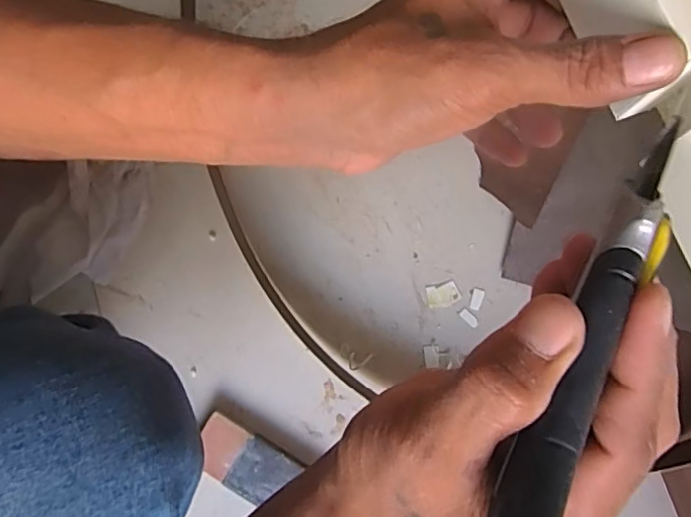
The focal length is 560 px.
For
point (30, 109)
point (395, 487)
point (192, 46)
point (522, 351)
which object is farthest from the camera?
point (30, 109)

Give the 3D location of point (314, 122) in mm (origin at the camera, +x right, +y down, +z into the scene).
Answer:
(-11, -52, 211)

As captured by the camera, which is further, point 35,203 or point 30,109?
point 35,203

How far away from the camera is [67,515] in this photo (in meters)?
0.21

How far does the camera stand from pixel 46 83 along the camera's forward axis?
22.6 centimetres

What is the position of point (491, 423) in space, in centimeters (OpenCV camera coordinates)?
(4.3, 4.8, 16.6)

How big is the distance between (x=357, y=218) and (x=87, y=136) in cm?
40.1

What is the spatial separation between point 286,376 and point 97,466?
38.3cm

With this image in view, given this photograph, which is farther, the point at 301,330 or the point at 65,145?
the point at 301,330

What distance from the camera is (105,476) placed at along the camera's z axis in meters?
0.22

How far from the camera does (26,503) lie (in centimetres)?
19.9

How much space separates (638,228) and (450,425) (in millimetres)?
83

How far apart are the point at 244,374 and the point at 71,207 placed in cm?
25.2

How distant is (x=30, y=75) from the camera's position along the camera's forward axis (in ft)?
0.74

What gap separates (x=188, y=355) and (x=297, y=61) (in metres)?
0.46

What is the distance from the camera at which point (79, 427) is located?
212 mm

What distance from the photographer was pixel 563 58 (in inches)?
7.47

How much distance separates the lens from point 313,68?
0.665 feet

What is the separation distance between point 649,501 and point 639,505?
1.1 centimetres

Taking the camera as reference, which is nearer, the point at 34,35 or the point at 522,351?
the point at 522,351

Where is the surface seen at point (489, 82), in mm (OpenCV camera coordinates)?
(50, -62, 190)

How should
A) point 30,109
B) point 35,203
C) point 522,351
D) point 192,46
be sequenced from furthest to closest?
point 35,203 → point 30,109 → point 192,46 → point 522,351

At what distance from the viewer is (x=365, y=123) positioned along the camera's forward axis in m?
0.20
